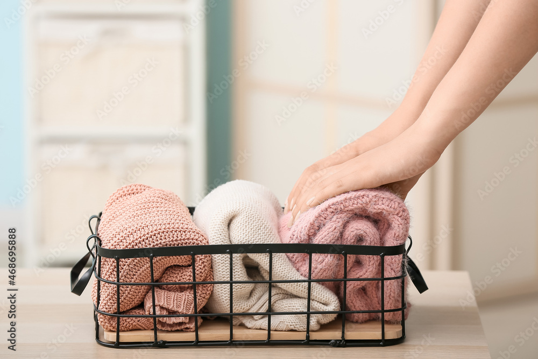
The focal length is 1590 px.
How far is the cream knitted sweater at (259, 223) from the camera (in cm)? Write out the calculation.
Edges: (252, 182), (252, 328)
Real size: about 18.0 cm
Size in the image = 328 - 182 = 146 px
Distance = focal length * real size / size in the image = 1590 * 18.0 / 146 = 196.0 cm
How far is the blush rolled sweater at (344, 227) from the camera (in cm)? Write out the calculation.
Edges: (356, 190), (356, 322)
Real size: about 16.1 cm
Size in the image = 322 - 190 = 132 px
Distance = focal length * real size / size in the image = 1590 * 16.1 / 132 = 193.9 cm
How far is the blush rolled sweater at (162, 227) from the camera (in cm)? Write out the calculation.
Edges: (147, 185), (147, 329)
Real size: about 17.5 cm
Size in the image = 329 - 185 = 144 px
Distance = focal length * real size / size in the image = 1590 * 17.5 / 144 = 193.2 cm
